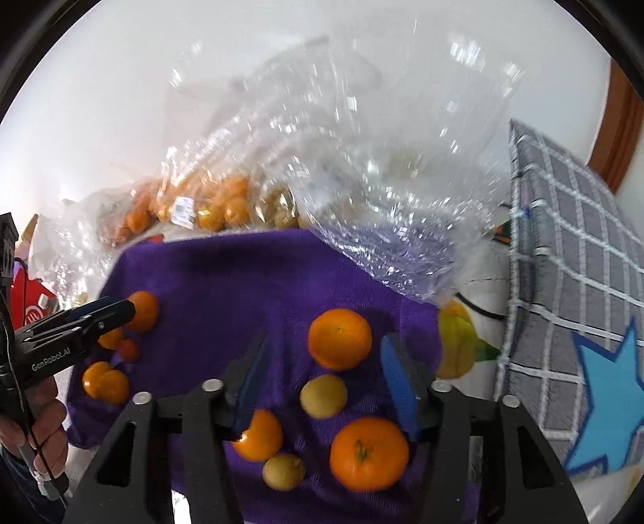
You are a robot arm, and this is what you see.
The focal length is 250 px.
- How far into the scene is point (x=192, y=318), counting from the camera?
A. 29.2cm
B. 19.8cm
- B
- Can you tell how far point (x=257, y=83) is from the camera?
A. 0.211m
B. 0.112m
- A
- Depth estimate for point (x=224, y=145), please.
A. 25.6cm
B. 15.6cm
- A
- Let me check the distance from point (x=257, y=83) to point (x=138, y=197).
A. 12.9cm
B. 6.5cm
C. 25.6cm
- C
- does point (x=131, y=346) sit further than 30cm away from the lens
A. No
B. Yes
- A
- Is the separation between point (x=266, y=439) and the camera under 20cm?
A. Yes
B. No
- A
